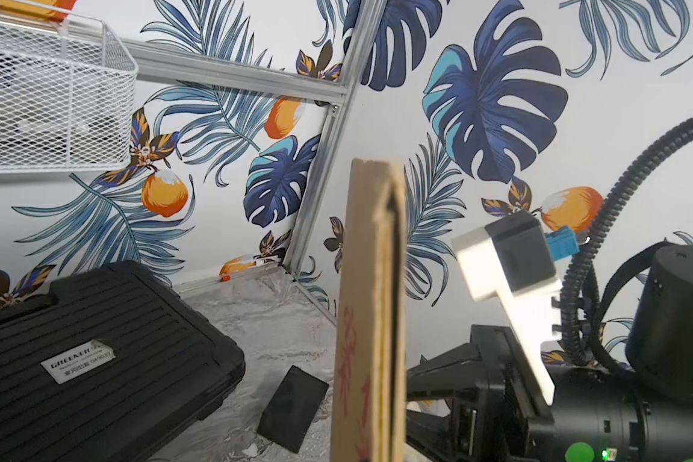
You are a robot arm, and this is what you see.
The small black block has a width of 7 centimetres.
The straight-line distance between the black case at (5, 403) and the small black block at (292, 409) is 32 centimetres.
From where the picture was taken, the black case is about 42 centimetres away.
